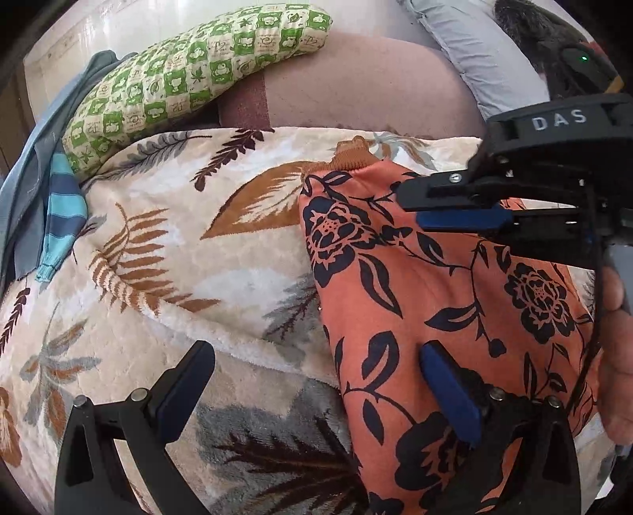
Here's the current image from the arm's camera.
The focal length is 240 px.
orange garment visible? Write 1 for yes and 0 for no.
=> 1
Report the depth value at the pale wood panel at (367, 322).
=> not in the image
